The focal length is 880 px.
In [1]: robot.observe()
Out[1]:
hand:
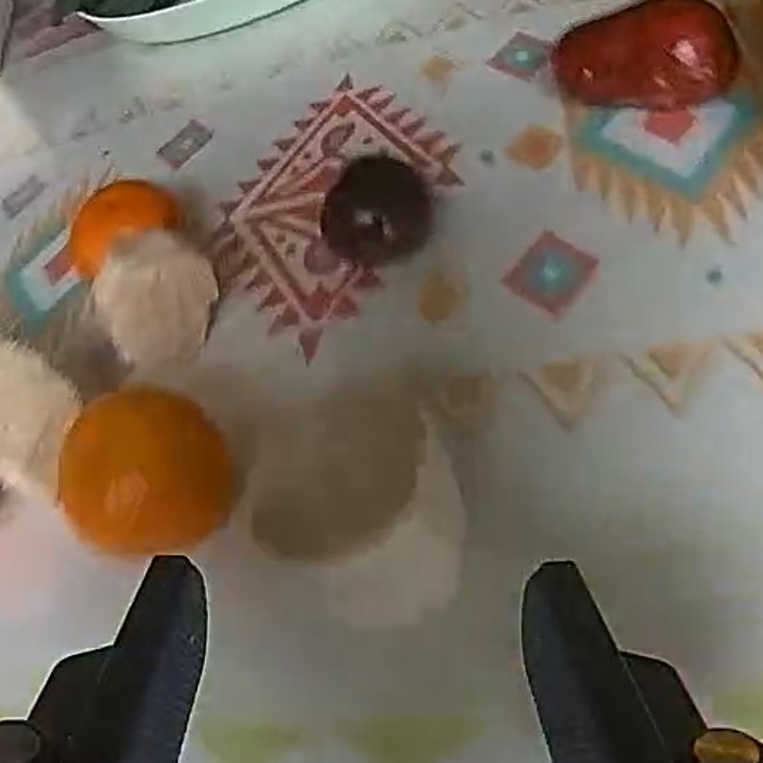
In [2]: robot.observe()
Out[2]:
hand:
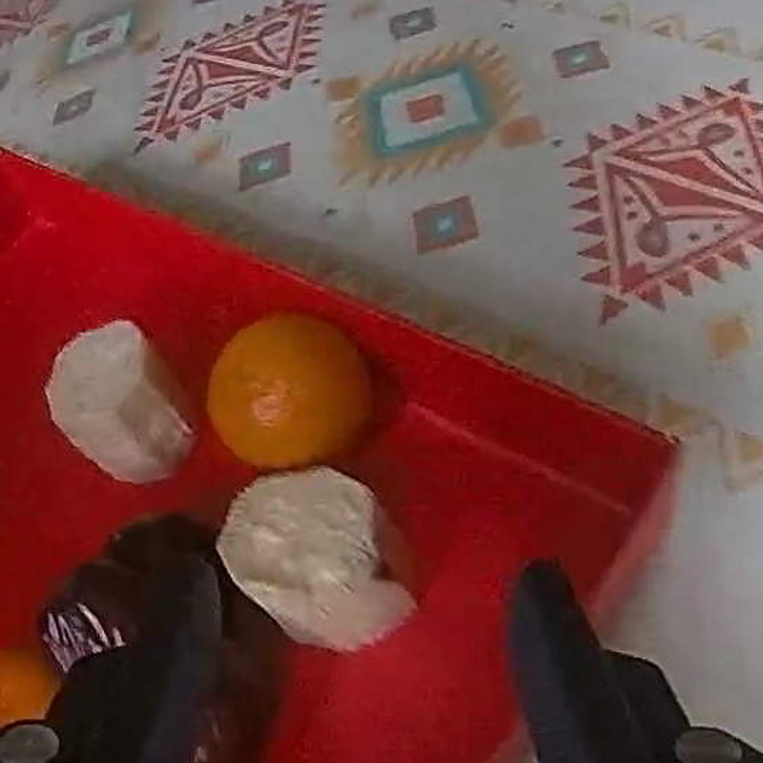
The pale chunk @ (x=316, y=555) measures 3.1 cm across.
